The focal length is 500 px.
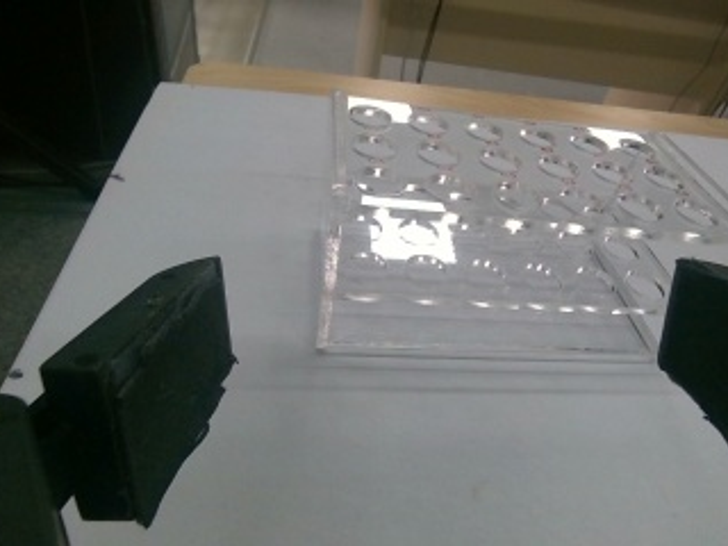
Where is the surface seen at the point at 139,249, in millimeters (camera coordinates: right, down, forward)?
(-99, -11, 225)

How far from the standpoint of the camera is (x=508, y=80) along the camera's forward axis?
78.36 inches

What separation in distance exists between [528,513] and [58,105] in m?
1.393

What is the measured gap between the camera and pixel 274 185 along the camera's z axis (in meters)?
0.276

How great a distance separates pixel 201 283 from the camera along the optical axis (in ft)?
0.273

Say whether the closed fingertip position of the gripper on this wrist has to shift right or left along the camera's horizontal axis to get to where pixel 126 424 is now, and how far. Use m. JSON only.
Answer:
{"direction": "left", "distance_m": 0.046}

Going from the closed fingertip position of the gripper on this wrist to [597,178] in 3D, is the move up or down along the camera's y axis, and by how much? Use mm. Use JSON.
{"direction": "up", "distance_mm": 39}

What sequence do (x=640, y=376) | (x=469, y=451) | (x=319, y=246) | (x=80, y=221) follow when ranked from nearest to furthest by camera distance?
1. (x=469, y=451)
2. (x=640, y=376)
3. (x=319, y=246)
4. (x=80, y=221)

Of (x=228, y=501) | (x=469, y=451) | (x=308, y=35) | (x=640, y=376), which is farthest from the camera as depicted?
(x=308, y=35)

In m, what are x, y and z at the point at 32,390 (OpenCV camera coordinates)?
(-0.109, 0.039, 0.168)

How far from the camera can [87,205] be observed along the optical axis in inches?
50.82

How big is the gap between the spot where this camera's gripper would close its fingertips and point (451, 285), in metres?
0.072

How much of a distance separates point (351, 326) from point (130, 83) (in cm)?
132.6

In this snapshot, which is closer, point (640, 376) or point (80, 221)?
point (640, 376)

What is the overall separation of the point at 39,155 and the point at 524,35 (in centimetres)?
134.0

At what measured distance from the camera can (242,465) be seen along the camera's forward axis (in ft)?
0.517

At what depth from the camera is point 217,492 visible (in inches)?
5.92

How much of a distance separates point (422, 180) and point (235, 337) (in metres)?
0.094

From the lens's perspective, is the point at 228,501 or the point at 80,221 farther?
the point at 80,221

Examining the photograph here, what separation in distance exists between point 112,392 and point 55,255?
127.4 cm

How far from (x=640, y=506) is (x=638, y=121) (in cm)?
43.8

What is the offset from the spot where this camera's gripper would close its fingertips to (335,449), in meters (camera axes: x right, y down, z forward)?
(-0.026, 0.057, 0.054)

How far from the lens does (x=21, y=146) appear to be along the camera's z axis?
3.905ft

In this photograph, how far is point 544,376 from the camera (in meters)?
0.199

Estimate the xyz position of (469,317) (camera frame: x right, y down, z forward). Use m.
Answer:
(0.046, 0.019, 0.214)

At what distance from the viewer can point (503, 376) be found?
0.197m

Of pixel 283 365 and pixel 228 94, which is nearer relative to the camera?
pixel 283 365
